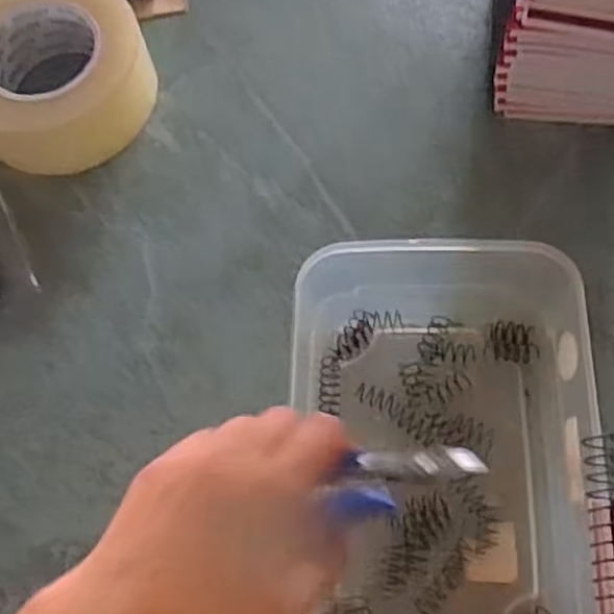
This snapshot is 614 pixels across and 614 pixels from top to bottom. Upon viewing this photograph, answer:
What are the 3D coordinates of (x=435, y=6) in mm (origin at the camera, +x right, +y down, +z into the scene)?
(100, -232, 576)

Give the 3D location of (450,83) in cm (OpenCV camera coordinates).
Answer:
(10.5, -16.2, 53.9)

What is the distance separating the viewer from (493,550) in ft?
1.323

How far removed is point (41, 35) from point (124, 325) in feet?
0.770

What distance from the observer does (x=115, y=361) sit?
0.476 meters

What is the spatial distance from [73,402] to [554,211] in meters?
0.339

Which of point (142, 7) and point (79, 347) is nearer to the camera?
point (79, 347)

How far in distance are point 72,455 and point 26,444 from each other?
0.098ft

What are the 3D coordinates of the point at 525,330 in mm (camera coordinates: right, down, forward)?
(134, 15, 447)

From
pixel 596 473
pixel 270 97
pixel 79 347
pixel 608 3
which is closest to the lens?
pixel 596 473

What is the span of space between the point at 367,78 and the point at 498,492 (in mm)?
312

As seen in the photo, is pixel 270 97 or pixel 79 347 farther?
pixel 270 97

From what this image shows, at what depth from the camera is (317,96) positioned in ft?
1.782

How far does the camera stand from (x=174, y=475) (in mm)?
280

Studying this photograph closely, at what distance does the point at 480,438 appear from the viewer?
418 mm

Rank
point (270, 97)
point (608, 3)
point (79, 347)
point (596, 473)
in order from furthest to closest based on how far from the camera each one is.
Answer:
point (270, 97), point (79, 347), point (608, 3), point (596, 473)

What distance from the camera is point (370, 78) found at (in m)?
0.549

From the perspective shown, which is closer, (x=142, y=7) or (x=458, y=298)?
(x=458, y=298)

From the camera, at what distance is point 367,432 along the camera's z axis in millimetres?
425

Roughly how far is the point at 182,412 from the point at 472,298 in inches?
7.56

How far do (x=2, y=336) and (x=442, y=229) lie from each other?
0.975 feet

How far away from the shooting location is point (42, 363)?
0.478m

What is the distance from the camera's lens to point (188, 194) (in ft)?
1.701
